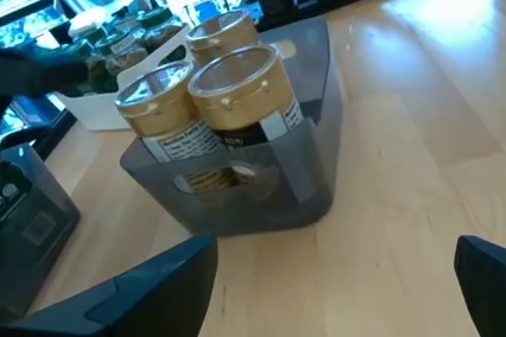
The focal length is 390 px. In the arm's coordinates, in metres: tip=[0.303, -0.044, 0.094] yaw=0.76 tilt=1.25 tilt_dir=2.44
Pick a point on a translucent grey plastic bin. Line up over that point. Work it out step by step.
Translucent grey plastic bin: at (284, 201)
Going straight down, the gripper lands: below the picture
Gap right in the picture ≈ -0.049 m
Gap up in the picture ≈ 0.121 m
Picture right, in the arm's axes = (cos(yaw), sin(yaw)) = (cos(0.76), sin(0.76)) = (0.725, 0.689)
Picture up, in the arm's axes = (-sin(yaw), cos(yaw)) = (-0.689, 0.725)
Move = gap right × picture right + gap up × picture up = -0.049 × (0.725, 0.689) + 0.121 × (-0.689, 0.725) = (-0.119, 0.054) m
Goal = tip + move = (0.303, -0.044) + (-0.119, 0.054) = (0.184, 0.010) m
Length of the move = √((-0.119)² + 0.054²) = 0.131 m
Lined up before moving (within 0.02 m)? 0.131 ≥ 0.02, so no
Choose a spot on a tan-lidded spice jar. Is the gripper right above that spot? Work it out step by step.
Tan-lidded spice jar: at (226, 32)
Going straight down, the gripper lands: below the picture
Gap right in the picture ≈ -0.070 m
Gap up in the picture ≈ 0.230 m
Picture right, in the arm's axes = (cos(yaw), sin(yaw)) = (cos(0.76), sin(0.76)) = (0.725, 0.689)
Picture up, in the arm's axes = (-sin(yaw), cos(yaw)) = (-0.689, 0.725)
Move = gap right × picture right + gap up × picture up = -0.070 × (0.725, 0.689) + 0.230 × (-0.689, 0.725) = (-0.209, 0.119) m
Goal = tip + move = (0.303, -0.044) + (-0.209, 0.119) = (0.094, 0.075) m
Length of the move = √((-0.209)² + 0.119²) = 0.241 m
Lined up (within 0.02 m)? 0.241 ≥ 0.02, so no
